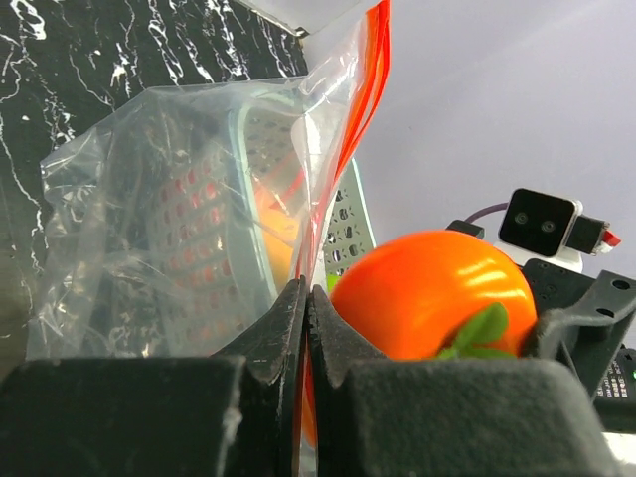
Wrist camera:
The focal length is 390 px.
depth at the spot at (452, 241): 0.149m
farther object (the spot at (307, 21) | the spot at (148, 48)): The spot at (307, 21)
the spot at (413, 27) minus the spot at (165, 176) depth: 0.370m
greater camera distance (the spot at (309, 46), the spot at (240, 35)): The spot at (309, 46)
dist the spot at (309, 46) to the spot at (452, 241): 0.863m
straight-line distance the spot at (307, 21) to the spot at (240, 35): 0.249m
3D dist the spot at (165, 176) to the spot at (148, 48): 0.202m
